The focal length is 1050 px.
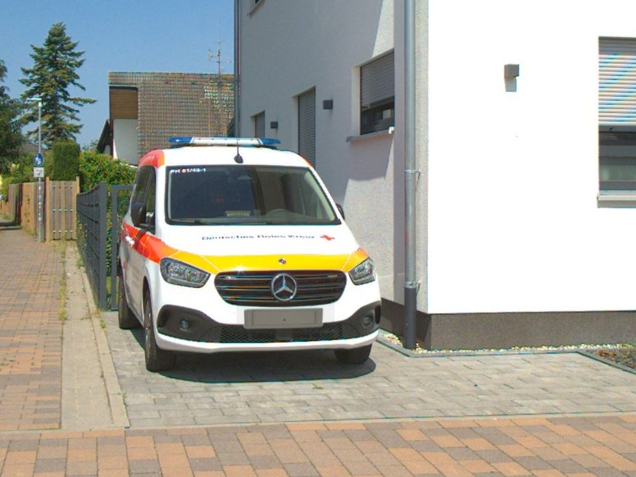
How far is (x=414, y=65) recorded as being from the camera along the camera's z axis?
9344mm

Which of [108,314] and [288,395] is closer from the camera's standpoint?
[288,395]

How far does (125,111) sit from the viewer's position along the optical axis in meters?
62.9

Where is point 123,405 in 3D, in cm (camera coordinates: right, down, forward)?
(-126, 102, 679)

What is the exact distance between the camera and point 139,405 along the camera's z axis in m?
7.07

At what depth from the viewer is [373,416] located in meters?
6.70

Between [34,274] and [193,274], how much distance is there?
39.8ft

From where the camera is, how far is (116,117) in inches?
2496

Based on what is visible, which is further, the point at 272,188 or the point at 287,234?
the point at 272,188

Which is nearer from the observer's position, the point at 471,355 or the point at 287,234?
the point at 287,234

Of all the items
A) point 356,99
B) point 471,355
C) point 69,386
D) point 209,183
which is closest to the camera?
point 69,386

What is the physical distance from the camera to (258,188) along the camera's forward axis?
1006 centimetres

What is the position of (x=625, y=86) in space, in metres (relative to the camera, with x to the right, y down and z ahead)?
(2.83, -1.34, 9.75)

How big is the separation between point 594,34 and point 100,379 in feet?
17.2

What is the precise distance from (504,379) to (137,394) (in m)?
2.71

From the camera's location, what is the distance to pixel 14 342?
991 cm

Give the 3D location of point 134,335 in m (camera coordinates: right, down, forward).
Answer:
(-1.80, 0.90, 10.23)

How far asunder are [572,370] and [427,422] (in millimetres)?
2335

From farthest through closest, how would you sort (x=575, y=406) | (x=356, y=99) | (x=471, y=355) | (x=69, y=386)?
1. (x=356, y=99)
2. (x=471, y=355)
3. (x=69, y=386)
4. (x=575, y=406)

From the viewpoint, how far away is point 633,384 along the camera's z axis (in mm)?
7931

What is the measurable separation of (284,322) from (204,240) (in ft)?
2.87

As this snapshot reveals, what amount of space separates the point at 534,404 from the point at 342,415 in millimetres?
1357

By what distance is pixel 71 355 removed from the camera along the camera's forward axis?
922 cm
